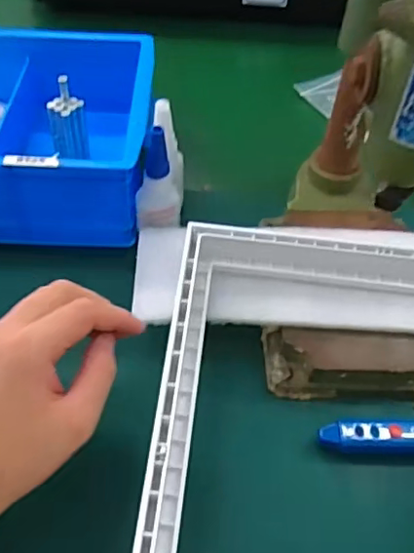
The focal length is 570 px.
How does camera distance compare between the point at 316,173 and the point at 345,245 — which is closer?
the point at 345,245

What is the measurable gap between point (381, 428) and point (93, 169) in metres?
0.258

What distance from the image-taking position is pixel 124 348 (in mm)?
416

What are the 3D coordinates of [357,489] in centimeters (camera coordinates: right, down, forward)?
(9.6, 13.4, 37.5)

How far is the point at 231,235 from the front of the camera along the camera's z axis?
40.0 centimetres

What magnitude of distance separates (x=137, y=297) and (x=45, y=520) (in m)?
0.153

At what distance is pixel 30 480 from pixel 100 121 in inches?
13.94

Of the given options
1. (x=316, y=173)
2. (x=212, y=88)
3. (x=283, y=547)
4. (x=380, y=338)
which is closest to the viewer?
(x=283, y=547)

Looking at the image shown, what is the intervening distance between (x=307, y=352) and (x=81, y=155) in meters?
0.263

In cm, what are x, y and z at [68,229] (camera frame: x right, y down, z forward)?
(-10.8, -3.7, 44.4)

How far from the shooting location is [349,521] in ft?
1.196

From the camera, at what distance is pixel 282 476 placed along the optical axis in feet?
1.237

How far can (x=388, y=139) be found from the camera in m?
0.299

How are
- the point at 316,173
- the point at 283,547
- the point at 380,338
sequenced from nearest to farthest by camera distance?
the point at 283,547 < the point at 380,338 < the point at 316,173

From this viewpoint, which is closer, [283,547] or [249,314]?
[283,547]

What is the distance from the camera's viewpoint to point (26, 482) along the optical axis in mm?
296

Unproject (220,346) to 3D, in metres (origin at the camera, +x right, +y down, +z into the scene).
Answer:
(0.010, 0.050, 0.414)

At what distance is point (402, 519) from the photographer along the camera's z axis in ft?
1.192

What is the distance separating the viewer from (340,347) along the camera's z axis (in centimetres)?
39.0

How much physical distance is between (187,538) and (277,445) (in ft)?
0.278

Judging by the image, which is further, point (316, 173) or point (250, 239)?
point (316, 173)

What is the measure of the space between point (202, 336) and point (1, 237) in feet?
0.629

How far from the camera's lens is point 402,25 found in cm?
25.6
